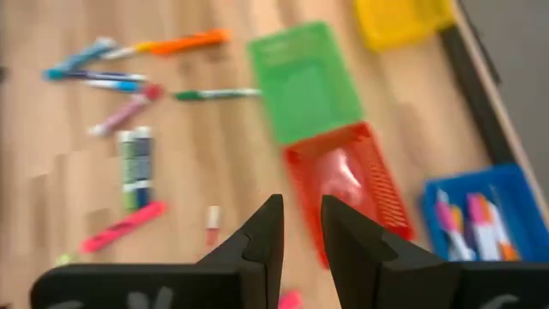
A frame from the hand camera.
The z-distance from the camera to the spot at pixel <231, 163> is 40.7 cm.
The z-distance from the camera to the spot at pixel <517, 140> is 37.0 cm.
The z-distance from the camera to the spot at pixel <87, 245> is 38.3 cm.
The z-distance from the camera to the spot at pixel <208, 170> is 40.8 cm.
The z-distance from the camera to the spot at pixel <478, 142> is 38.1 cm.
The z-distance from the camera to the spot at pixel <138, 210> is 39.8 cm.
